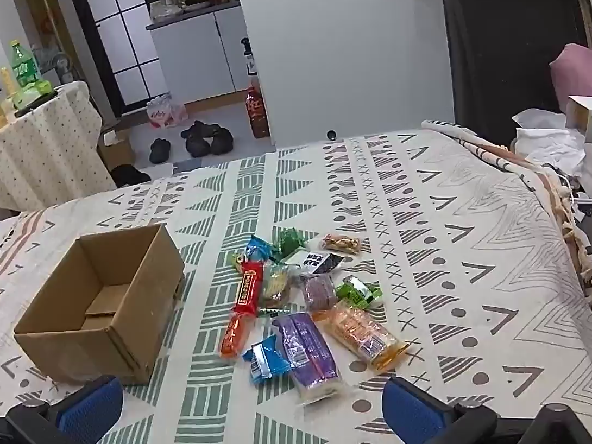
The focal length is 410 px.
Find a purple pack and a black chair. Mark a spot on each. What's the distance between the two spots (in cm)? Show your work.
Purple pack: at (307, 352), depth ~ 40.0 cm
Black chair: at (511, 49), depth ~ 60.5 cm
Offset across the image ~ 73.0 cm
Depth offset = 60.5 - 40.0 = 20.5 cm
Straight-line distance = sqrt(offset across the image**2 + depth offset**2) = sqrt(73.0**2 + 20.5**2) = 75.8 cm
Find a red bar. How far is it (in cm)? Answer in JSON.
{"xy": [248, 287], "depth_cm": 47.9}
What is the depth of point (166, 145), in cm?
228.5
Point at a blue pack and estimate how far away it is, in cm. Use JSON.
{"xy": [267, 358], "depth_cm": 40.6}
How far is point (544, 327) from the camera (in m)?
0.343
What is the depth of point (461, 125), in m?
0.732
